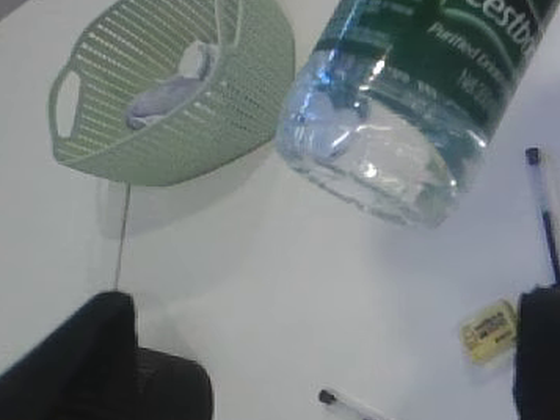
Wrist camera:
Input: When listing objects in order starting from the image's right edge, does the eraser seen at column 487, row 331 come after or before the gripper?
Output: before
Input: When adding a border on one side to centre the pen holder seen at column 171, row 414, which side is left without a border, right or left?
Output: right
